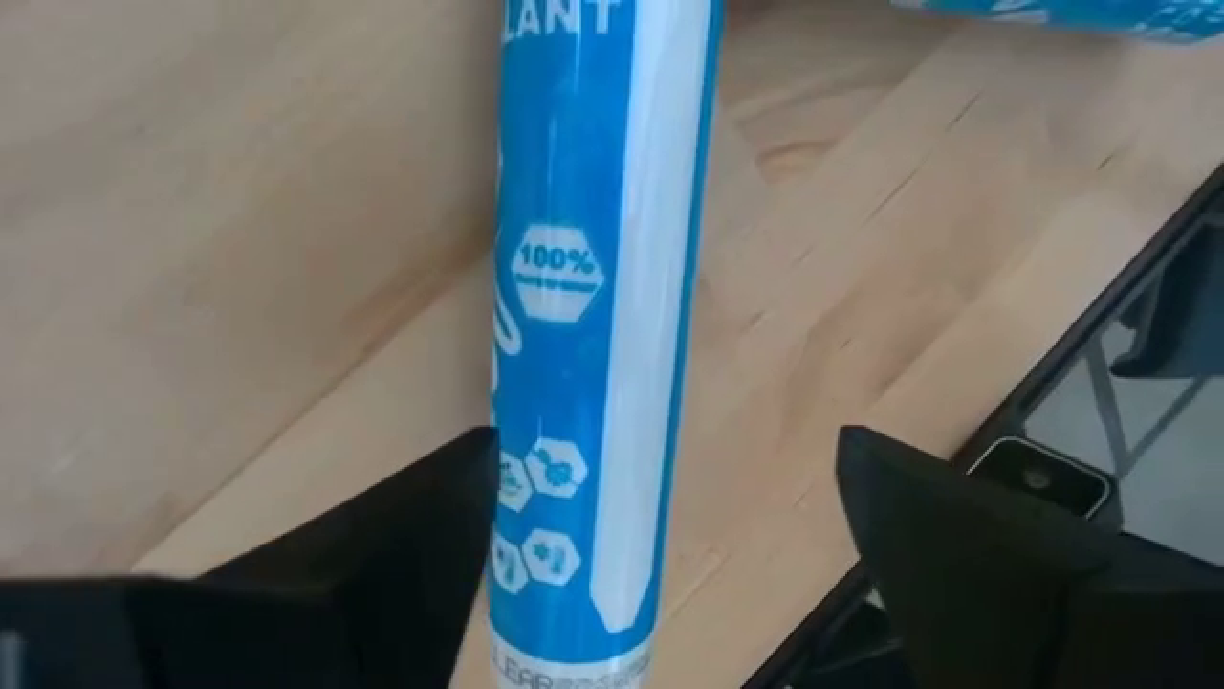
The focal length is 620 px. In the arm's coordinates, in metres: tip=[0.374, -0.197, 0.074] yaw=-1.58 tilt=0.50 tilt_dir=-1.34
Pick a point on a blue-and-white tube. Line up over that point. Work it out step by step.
Blue-and-white tube: at (605, 58)
Spot straight below the gripper: (605, 413)
Gap right in the picture ≈ -0.001 m
Gap up in the picture ≈ 0.070 m
Picture right, in the arm's axes = (cos(yaw), sin(yaw)) = (cos(-1.58), sin(-1.58)) = (-0.009, -1.000)
Picture up, in the arm's axes = (-sin(yaw), cos(yaw)) = (1.000, -0.009)
Move = gap right × picture right + gap up × picture up = -0.001 × (-0.009, -1.000) + 0.070 × (1.000, -0.009) = (0.070, 0.000) m
New position = tip + move = (0.374, -0.197) + (0.070, 0.000) = (0.444, -0.197) m
Length of the move = √(0.070² + 0.000²) = 0.070 m
Lined up already (within 0.02 m)? 0.070 ≥ 0.02, so no
